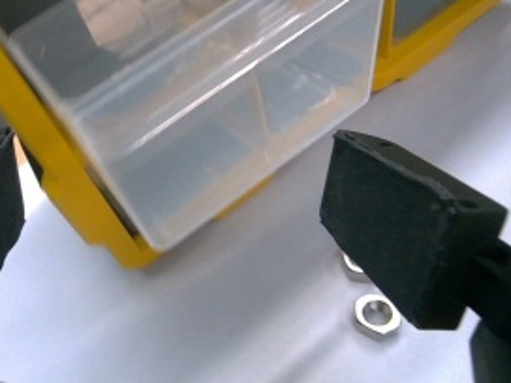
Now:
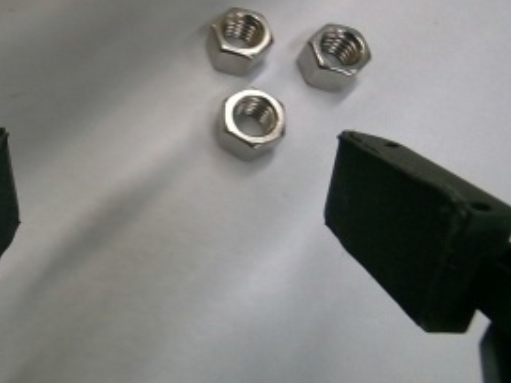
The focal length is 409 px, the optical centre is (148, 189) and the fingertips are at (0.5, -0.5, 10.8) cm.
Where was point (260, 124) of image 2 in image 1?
[384, 314]
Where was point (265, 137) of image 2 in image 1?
[388, 326]
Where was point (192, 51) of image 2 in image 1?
[332, 267]
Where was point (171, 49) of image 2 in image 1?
[319, 267]
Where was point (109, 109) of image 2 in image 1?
[283, 308]
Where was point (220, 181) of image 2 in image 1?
[362, 355]
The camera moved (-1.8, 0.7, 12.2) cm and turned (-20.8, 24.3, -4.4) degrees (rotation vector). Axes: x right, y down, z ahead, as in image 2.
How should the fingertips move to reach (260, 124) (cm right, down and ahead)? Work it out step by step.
Same point in image 1: (384, 314)
Lens distortion: small
Corrected for the turn = (384, 314) rotated by (20.8, -24.3, 4.4) degrees = (179, 163)
Shift in x = 179 - 260 = -81 px
Pixels from centre = 179 - 148 = 31 px
Depth = (focal length * move right - pixels from centre * move ahead) / shift = (409 * (-1.8) - 31 * 12.2) / (-81) = (-736.2 - 378.2) / (-81) = -1114.4 / (-81) = 13.8 cm
Right of the camera = (x - centre x) * depth / focal length = (260 - 148) * 13.8 / 409 = 3.8 cm
Down from the camera = (y - centre y) * depth / focal length = (124 - 189) * 13.8 / 409 = -2.2 cm
From the fingertips = (right, down, depth) - fingertips = (3.8, -2.2, 13.8) - (0.5, -0.5, 10.8) = (3.3, -1.7, 3.0) cm
Would the fingertips close on that exact spot? no
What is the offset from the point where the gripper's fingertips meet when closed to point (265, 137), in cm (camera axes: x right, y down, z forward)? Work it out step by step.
Same point in image 1: (388, 326)
Lens distortion: small
Corrected for the turn = (388, 326) rotated by (20.8, -24.3, 4.4) degrees = (181, 172)
Shift in x = 181 - 265 = -84 px
Pixels from centre = 181 - 148 = 33 px
Depth = (focal length * move right - pixels from centre * move ahead) / shift = (409 * (-1.8) - 33 * 12.2) / (-84) = (-736.2 - 402.6) / (-84) = -1138.8 / (-84) = 13.6 cm
Right of the camera = (x - centre x) * depth / focal length = (265 - 148) * 13.6 / 409 = 3.9 cm
Down from the camera = (y - centre y) * depth / focal length = (137 - 189) * 13.6 / 409 = -1.7 cm
From the fingertips = (right, down, depth) - fingertips = (3.9, -1.7, 13.6) - (0.5, -0.5, 10.8) = (3.4, -1.2, 2.8) cm
Would the fingertips close on that exact spot? no
